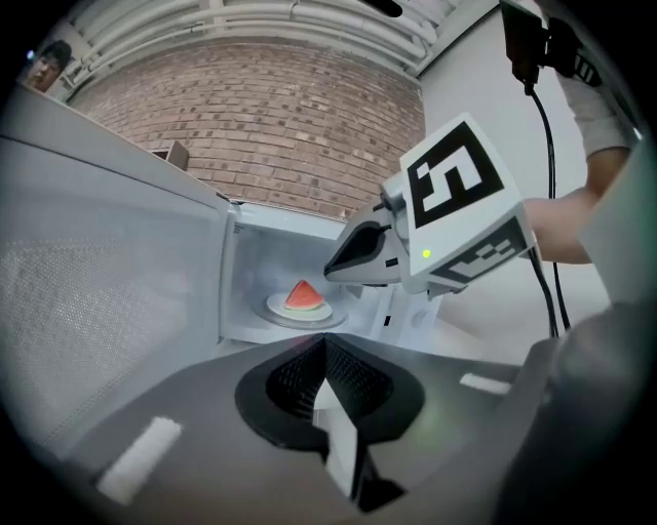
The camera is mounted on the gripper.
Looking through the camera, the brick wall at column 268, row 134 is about 621 millimetres away.
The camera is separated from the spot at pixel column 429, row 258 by 68 millimetres.
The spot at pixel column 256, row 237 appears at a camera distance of 412 millimetres.
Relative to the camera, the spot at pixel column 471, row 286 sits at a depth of 554 millimetres.
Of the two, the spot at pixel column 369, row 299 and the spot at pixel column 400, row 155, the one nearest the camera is the spot at pixel column 369, row 299.
